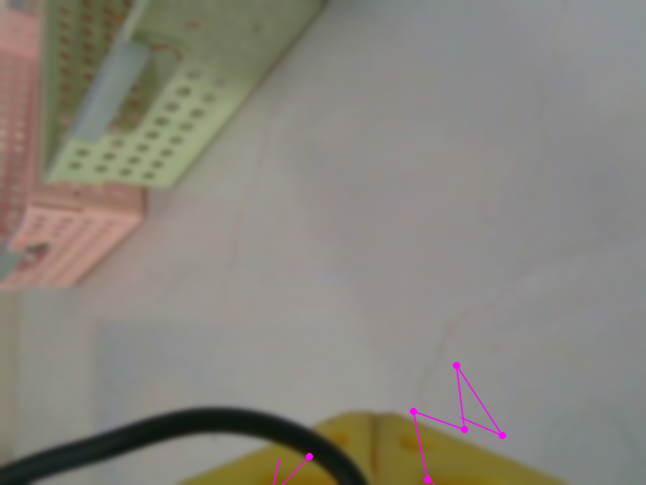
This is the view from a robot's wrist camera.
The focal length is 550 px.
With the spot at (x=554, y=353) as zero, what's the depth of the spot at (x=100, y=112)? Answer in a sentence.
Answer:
The difference in camera distance, the spot at (x=100, y=112) minus the spot at (x=554, y=353), is 13.6 centimetres.
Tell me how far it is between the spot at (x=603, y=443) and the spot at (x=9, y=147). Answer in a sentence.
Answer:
The vector from the spot at (x=603, y=443) to the spot at (x=9, y=147) has a length of 61.6 centimetres.
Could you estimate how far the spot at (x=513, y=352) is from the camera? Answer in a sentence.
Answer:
Relative to the camera, the spot at (x=513, y=352) sits at a depth of 17.3 centimetres.
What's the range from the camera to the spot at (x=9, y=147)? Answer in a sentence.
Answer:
In this image, the depth of the spot at (x=9, y=147) is roughly 59.0 centimetres.
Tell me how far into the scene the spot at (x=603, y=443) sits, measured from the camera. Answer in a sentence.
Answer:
The distance from the camera to the spot at (x=603, y=443) comes out to 14.7 centimetres.
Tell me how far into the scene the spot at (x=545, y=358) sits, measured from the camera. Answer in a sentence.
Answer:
The distance from the camera to the spot at (x=545, y=358) is 16.3 centimetres.
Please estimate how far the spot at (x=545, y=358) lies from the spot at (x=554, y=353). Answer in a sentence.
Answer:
The straight-line distance between the spot at (x=545, y=358) and the spot at (x=554, y=353) is 0.3 centimetres.
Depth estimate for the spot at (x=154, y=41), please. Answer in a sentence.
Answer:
In this image, the depth of the spot at (x=154, y=41) is roughly 26.7 centimetres.
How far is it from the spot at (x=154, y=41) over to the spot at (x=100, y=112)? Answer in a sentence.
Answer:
As the crow flies, the spot at (x=154, y=41) to the spot at (x=100, y=112) is 5.6 centimetres.
